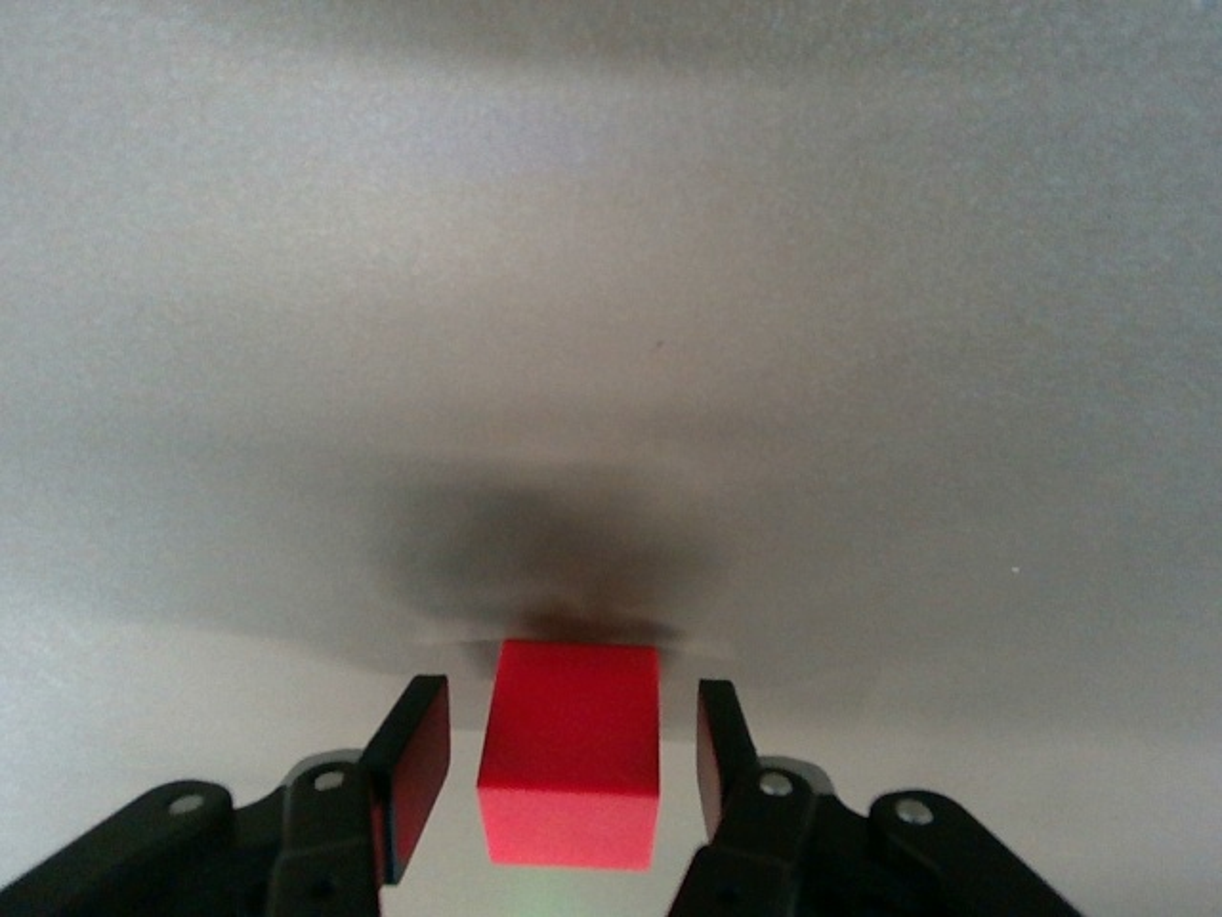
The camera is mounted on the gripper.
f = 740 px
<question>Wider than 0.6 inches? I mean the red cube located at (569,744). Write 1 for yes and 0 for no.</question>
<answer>1</answer>
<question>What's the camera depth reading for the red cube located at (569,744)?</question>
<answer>About 5.6 inches.</answer>
